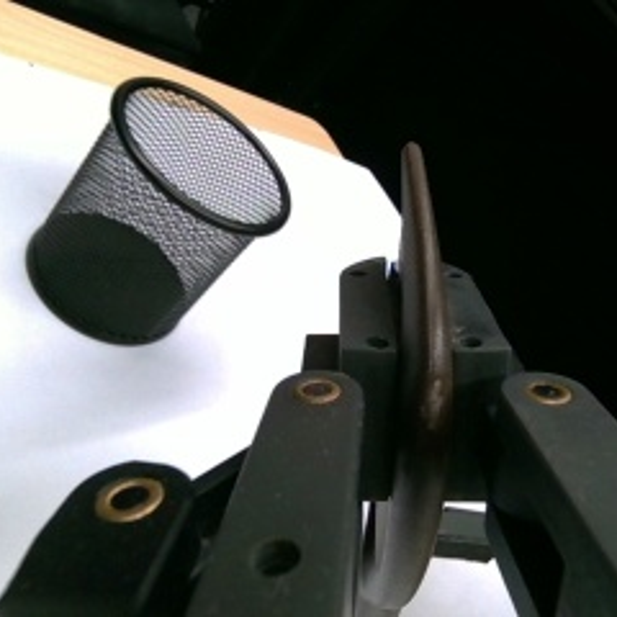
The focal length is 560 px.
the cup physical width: 0.074 m
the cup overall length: 0.129 m
